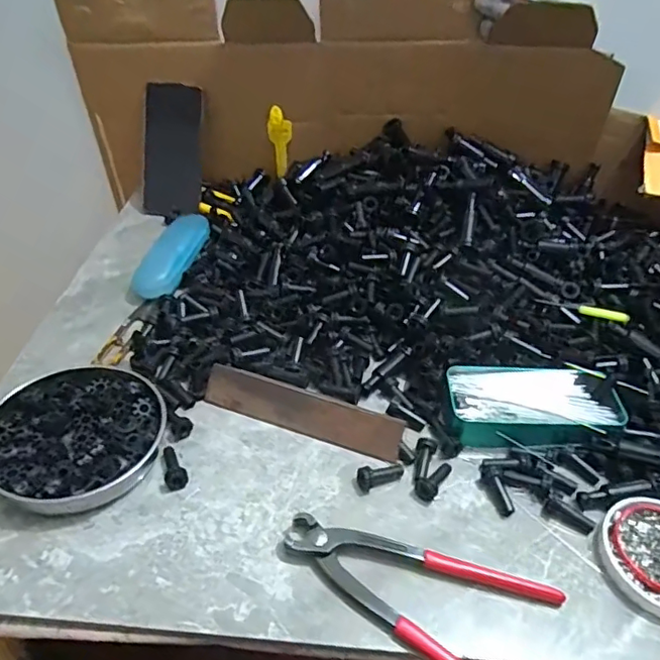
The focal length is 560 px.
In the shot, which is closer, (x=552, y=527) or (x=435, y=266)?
(x=552, y=527)

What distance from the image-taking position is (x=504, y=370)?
0.53 meters

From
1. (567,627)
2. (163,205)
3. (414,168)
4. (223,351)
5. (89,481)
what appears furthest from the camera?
(163,205)

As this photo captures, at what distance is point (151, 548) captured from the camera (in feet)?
1.36

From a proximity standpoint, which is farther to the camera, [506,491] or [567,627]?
[506,491]

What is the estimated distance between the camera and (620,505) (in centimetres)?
45.0

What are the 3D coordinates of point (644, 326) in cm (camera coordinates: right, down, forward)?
(34.2, -0.4, 61.1)

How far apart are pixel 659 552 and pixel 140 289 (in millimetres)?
539

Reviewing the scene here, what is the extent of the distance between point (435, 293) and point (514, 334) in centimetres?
9.2

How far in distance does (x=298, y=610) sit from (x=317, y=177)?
0.51 meters

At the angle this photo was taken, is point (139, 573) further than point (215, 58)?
No

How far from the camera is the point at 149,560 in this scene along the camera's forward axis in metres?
0.41

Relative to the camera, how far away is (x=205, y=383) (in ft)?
1.72

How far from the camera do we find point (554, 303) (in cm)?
59.0

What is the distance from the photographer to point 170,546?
41.5cm

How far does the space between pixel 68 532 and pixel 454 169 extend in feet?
1.87

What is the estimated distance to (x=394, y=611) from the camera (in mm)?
386

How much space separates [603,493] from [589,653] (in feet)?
0.41

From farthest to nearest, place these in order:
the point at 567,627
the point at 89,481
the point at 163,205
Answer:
the point at 163,205
the point at 89,481
the point at 567,627

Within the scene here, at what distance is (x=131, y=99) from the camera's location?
794 mm

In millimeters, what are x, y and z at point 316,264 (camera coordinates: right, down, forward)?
(-15, -73, 629)

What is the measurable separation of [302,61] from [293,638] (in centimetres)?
65.5

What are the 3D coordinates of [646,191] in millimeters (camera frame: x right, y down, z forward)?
(412, -181, 732)
